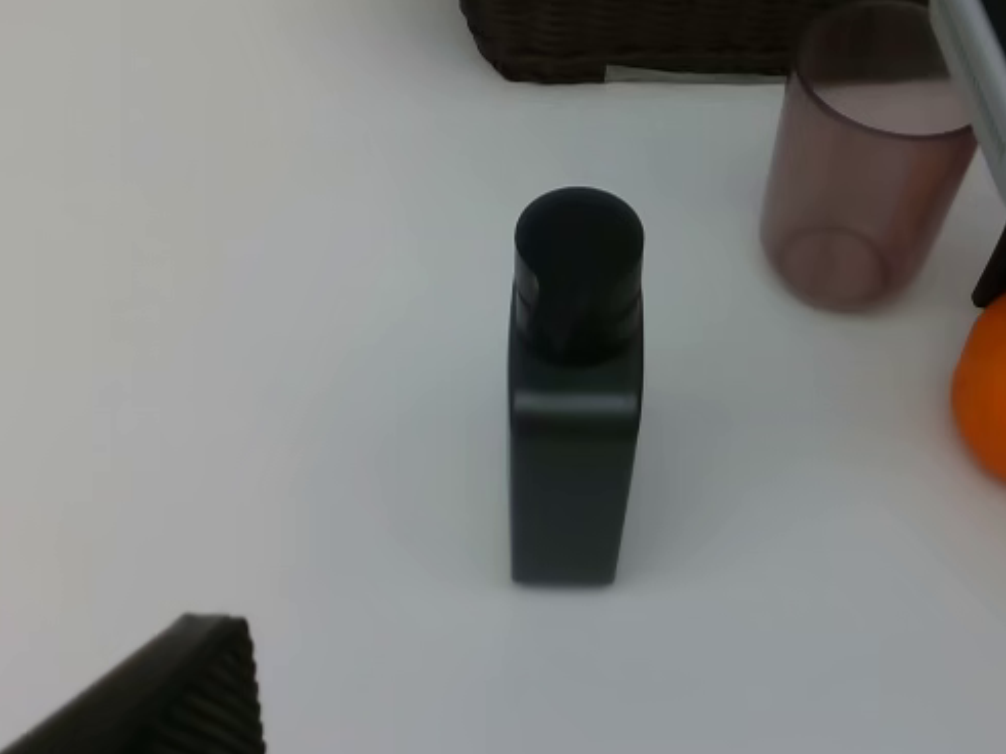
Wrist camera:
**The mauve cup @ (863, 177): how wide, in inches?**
Around 2.5 inches.

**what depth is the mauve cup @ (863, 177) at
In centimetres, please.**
Around 39.9 centimetres.

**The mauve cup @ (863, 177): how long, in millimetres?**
Around 114 millimetres.

